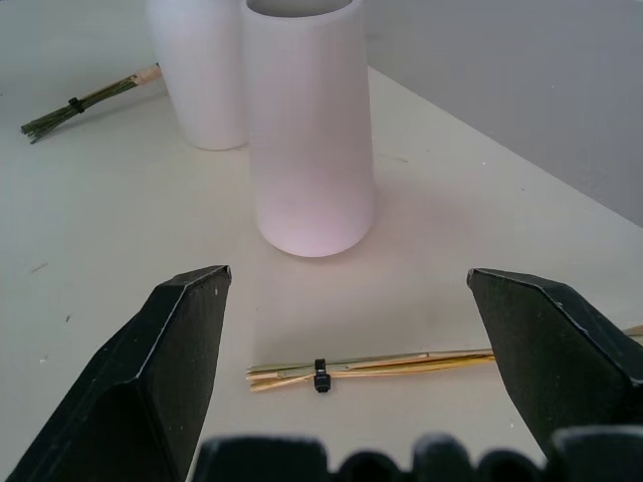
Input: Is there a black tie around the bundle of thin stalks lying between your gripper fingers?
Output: Yes, a black tie is wrapped around that bundle.
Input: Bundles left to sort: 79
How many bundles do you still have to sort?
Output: I still have 79 bundles to sort.
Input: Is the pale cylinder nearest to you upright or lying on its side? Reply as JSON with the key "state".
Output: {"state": "upright"}
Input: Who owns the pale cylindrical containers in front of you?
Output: I can't tell from the photo who owns them.
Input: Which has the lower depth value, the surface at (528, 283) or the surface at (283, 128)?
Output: surface at (528, 283)
